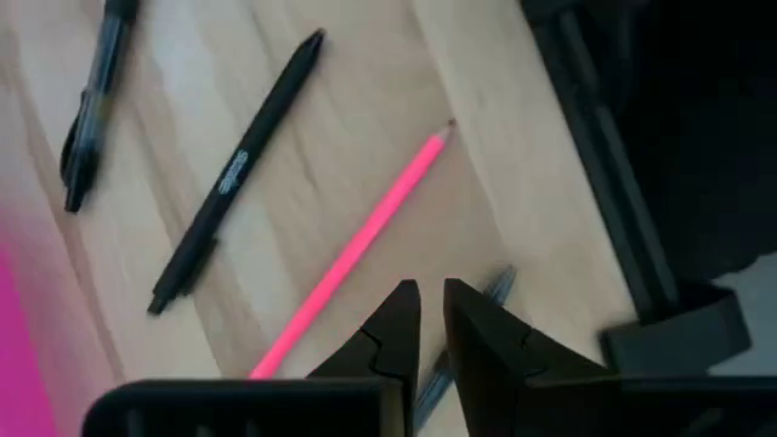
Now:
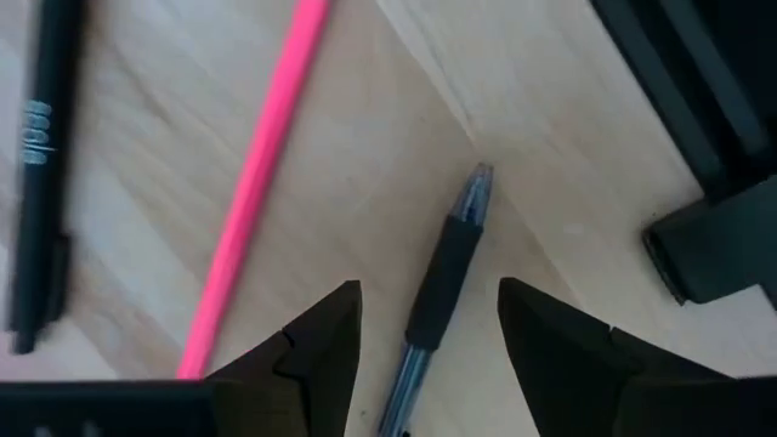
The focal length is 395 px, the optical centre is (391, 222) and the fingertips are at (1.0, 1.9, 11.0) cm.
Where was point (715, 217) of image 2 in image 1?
[643, 333]
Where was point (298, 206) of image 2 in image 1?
[383, 266]
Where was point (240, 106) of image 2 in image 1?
[366, 190]
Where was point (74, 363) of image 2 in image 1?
[181, 332]
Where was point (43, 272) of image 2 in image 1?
[193, 261]
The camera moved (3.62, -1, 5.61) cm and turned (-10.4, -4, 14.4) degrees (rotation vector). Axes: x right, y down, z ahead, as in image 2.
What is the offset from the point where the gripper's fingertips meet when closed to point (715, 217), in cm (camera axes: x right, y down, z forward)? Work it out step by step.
In image 1: (643, 333)
Lens distortion: small
Without the rotation = (643, 333) rotated by (10.4, 4, -14.4) degrees = (690, 192)
Disparity in x = 690 - 715 = -25 px
Pixels from centre = 690 - 391 = 299 px
Depth = (focal length · move right - pixels from centre · move ahead) / disparity = (395 · 3.62 - 299 · 5.61) / (-25) = (1429.9 - 1677.39) / (-25) = -247.49 / (-25) = 9.9 cm
Right of the camera = (x - centre x) · depth / focal length = (715 - 391) · 9.9 / 395 = 8.1 cm
Down from the camera = (y - centre y) · depth / focal length = (217 - 222) · 9.9 / 395 = -0.1 cm
From the fingertips = (right, down, depth) - fingertips = (8.1, -0.1, 9.9) - (1.0, 1.9, 11.0) = (7.1, -2.0, -1.1) cm
Would closing now pinch that exact spot? no
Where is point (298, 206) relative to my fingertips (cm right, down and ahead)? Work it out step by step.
In image 1: (383, 266)
Lens distortion: small
Without the rotation = (383, 266) rotated by (10.4, 4, -14.4) degrees = (413, 192)
Disparity in x = 413 - 298 = 115 px
Pixels from centre = 413 - 391 = 22 px
Depth = (focal length · move right - pixels from centre · move ahead) / disparity = (395 · 3.62 - 22 · 5.61) / 115 = (1429.9 - 123.42) / 115 = 1306.48 / 115 = 11.4 cm
Right of the camera = (x - centre x) · depth / focal length = (298 - 391) · 11.4 / 395 = -2.7 cm
Down from the camera = (y - centre y) · depth / focal length = (206 - 222) · 11.4 / 395 = -0.5 cm
From the fingertips = (right, down, depth) - fingertips = (-2.7, -0.5, 11.4) - (1.0, 1.9, 11.0) = (-3.7, -2.4, 0.4) cm
Would closing now pinch that exact spot? no
